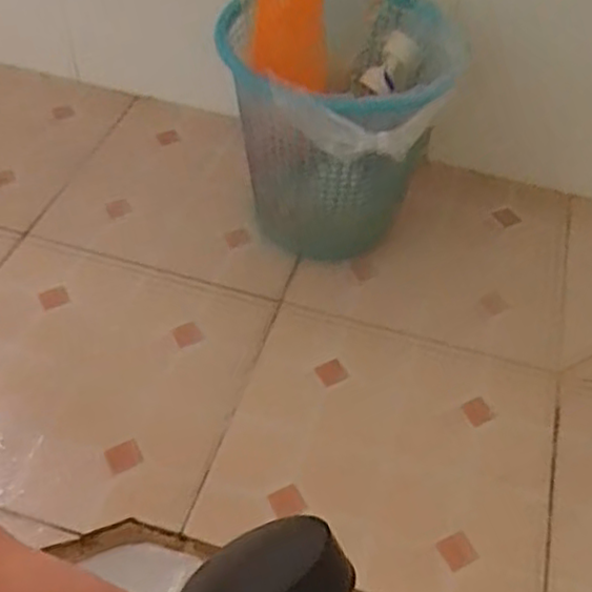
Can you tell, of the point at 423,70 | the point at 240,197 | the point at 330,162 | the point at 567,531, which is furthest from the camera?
the point at 240,197

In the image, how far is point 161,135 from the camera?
3.167 feet

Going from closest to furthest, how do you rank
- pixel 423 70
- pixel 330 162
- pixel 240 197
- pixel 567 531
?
pixel 567 531 < pixel 330 162 < pixel 423 70 < pixel 240 197

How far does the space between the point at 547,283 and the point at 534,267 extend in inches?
0.96

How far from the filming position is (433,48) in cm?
76.4

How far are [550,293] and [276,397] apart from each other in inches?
13.51

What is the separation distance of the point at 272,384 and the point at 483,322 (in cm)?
23.6

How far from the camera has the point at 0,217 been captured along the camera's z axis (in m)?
0.841

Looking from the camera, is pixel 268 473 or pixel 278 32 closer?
pixel 268 473

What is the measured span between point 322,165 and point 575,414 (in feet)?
1.143

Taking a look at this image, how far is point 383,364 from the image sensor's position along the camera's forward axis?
28.60 inches

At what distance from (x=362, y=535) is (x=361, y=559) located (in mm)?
21

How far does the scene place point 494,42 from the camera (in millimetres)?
816

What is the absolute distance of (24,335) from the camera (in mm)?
738

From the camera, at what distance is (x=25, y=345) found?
2.399 feet

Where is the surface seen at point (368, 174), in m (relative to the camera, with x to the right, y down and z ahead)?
(0.073, -0.123, 0.729)

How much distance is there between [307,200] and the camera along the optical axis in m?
0.765

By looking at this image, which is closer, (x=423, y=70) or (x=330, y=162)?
(x=330, y=162)

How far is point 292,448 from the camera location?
26.18 inches

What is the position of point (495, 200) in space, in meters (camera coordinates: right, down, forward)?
(0.248, -0.119, 0.895)

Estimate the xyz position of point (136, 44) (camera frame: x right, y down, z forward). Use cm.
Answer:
(-23.2, -36.5, 107.1)

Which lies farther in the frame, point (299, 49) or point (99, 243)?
point (99, 243)

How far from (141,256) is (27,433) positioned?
0.240m
